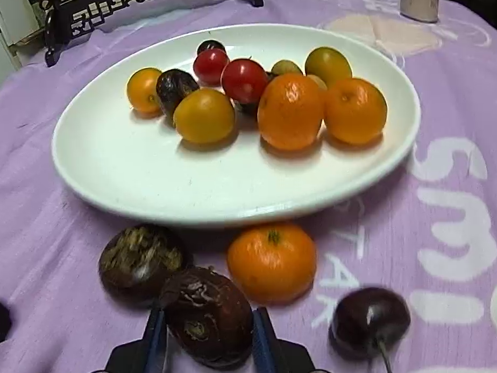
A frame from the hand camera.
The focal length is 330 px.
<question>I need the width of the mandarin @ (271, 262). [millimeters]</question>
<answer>38 millimeters</answer>
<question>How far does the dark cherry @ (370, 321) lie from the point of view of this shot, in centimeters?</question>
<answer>10.7 centimeters</answer>
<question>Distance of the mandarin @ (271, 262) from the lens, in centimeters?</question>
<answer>12.9 centimeters</answer>
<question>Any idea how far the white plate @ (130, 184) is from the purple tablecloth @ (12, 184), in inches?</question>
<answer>5.0 inches</answer>
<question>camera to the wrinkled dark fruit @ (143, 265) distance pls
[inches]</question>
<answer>5.6 inches</answer>
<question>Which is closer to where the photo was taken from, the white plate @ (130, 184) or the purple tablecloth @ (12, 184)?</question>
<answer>the white plate</answer>
